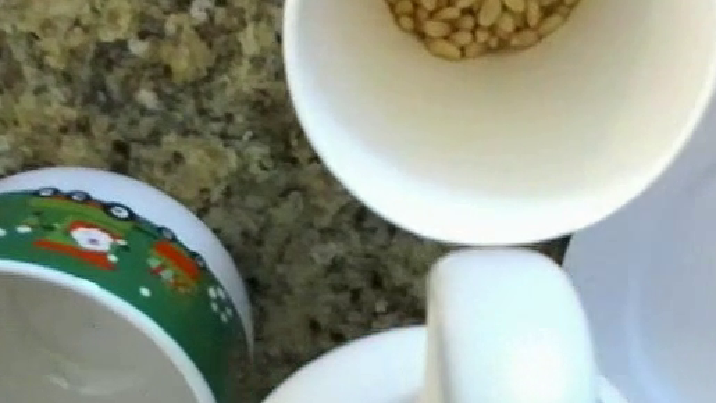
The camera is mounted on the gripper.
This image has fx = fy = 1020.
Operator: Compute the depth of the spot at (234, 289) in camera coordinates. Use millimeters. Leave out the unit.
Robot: 318
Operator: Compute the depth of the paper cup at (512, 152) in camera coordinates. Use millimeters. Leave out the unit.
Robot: 255
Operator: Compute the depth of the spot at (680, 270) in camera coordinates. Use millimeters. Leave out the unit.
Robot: 337
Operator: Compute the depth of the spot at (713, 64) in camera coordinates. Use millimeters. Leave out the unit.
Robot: 205
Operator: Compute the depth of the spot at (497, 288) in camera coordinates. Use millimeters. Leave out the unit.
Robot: 146
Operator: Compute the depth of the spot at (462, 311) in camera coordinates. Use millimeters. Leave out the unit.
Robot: 143
